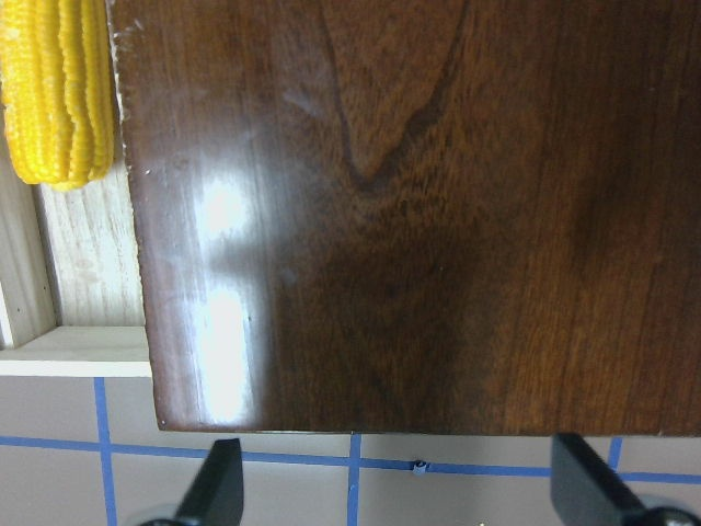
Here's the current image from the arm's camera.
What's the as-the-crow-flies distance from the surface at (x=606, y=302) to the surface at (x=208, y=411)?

Roughly 0.184 meters

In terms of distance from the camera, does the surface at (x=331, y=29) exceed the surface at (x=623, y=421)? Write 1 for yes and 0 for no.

0

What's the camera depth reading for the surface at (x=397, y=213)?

Roughly 0.209 meters

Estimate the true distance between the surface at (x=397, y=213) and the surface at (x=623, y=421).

Roughly 0.143 meters

